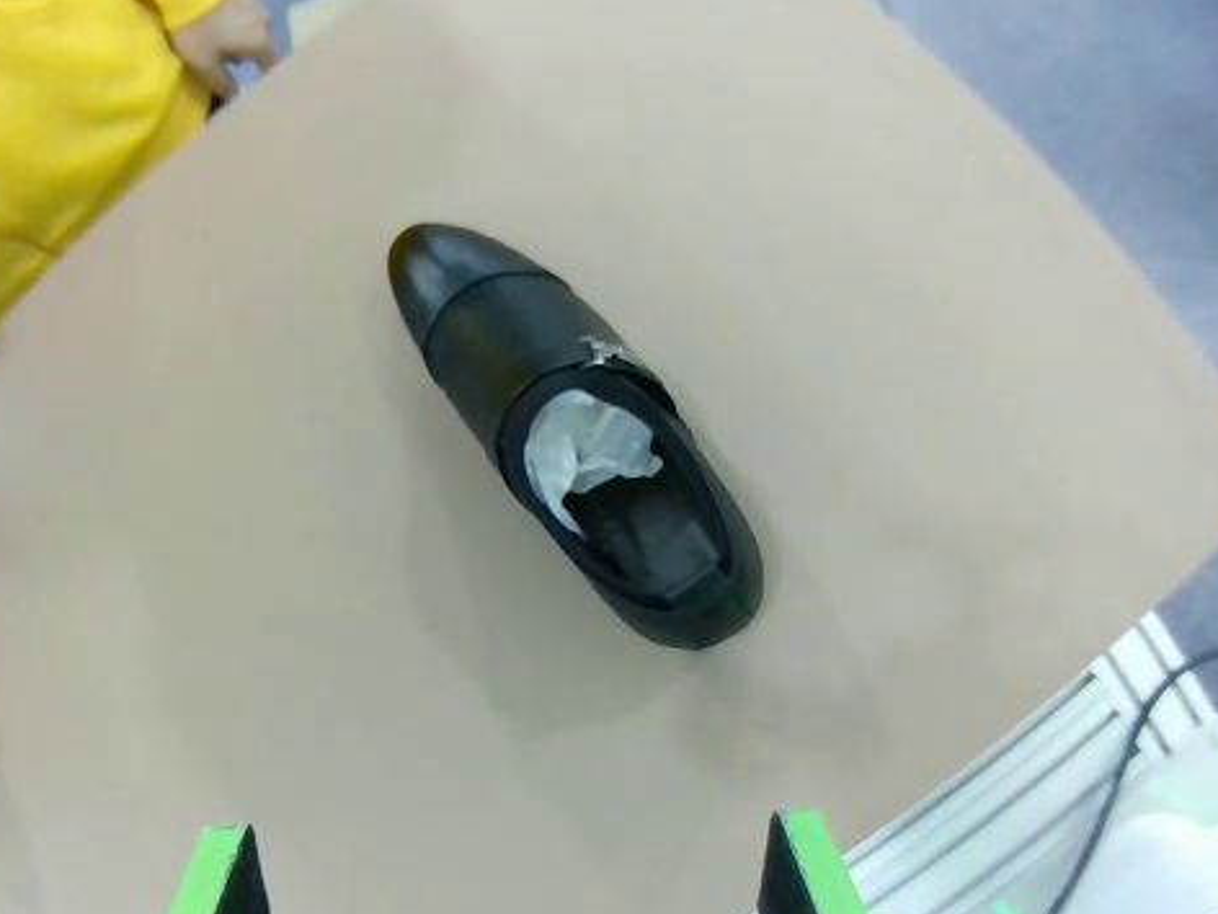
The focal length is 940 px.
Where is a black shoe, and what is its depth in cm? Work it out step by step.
Position in the image: (664, 546)
Opposite edges: (504, 477), (653, 375)
Size in the image = √((653 − 504)² + (477 − 375)²) = 181 px
True size ≈ 7.9 cm
Depth = focal length × true size / size in the image = 940 × 7.9 / 181 = 41.0 cm
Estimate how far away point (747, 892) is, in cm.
43.4
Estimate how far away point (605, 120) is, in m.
0.498
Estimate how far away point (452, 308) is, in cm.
45.6
